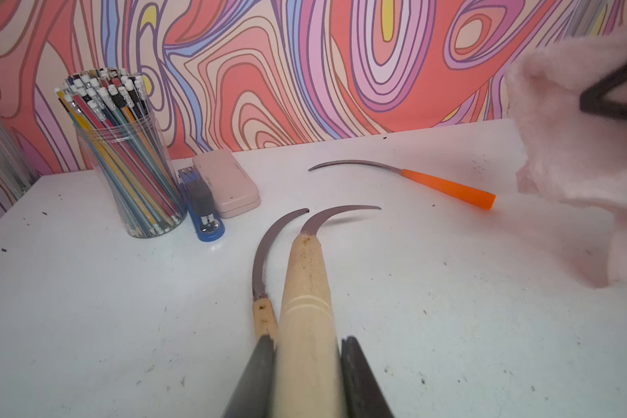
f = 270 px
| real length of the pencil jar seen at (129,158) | 14.4 centimeters |
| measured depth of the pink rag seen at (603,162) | 22.5 centimeters |
